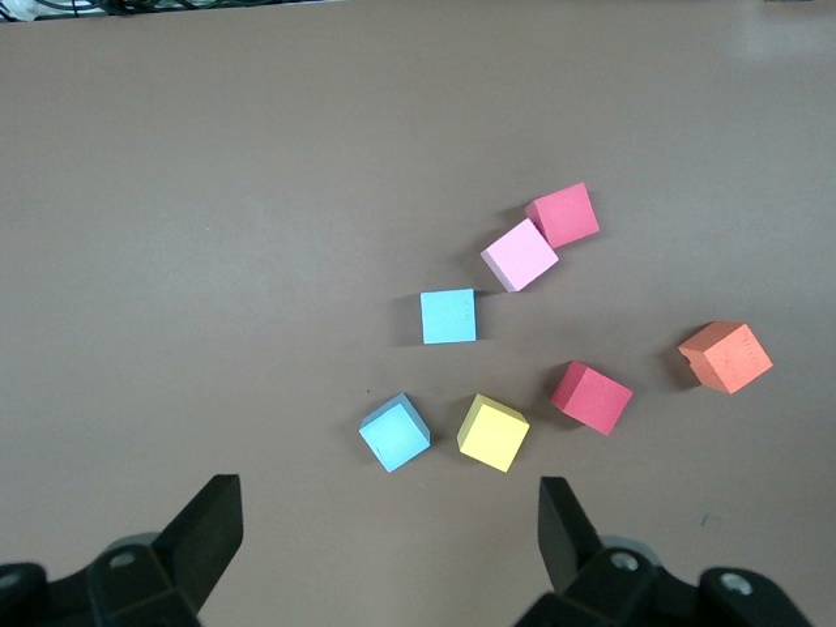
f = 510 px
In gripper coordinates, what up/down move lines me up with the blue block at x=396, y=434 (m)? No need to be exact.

down by 0.11 m

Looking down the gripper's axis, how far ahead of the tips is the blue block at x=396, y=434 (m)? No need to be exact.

approximately 0.42 m

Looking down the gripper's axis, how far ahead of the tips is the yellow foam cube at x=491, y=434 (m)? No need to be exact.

approximately 0.41 m

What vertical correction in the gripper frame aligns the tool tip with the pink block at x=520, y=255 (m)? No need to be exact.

up by 0.10 m

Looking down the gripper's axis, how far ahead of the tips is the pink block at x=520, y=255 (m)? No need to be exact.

approximately 0.42 m

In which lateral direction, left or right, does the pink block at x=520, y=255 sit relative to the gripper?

right

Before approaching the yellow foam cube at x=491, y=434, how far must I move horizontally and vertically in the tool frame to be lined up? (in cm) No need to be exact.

right by 9 cm, down by 11 cm

